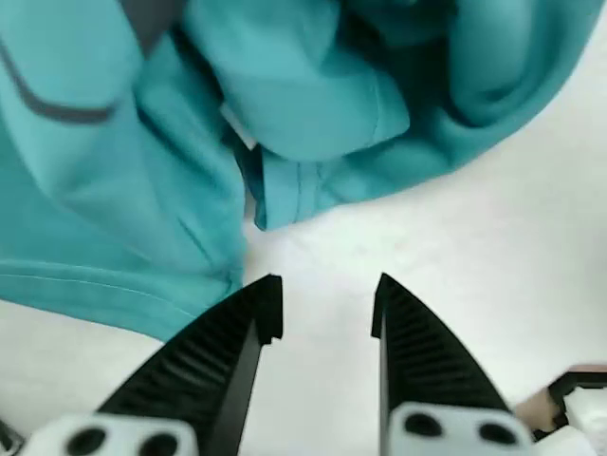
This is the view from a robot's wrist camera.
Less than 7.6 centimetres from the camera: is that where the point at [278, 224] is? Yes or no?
No.
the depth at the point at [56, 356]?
Somewhere near 19.3 centimetres.
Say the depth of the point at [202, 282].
Its depth is about 18.1 centimetres.
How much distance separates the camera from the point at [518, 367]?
It's about 21.8 centimetres away.
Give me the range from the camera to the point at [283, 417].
Estimated at 22.3 centimetres.
